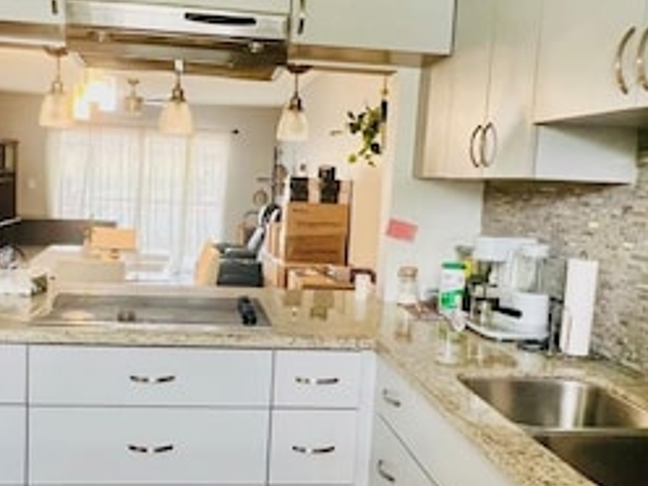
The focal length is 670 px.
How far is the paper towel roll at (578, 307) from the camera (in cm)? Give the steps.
Edges: (583, 257), (573, 357)
Real span ≈ 28.0 cm
Apparent span = √((583 - 573)² + (357 - 257)²) = 100 px
Distance = focal length · real span / apparent span = 670 · 28.0 / 100 = 187.6 cm
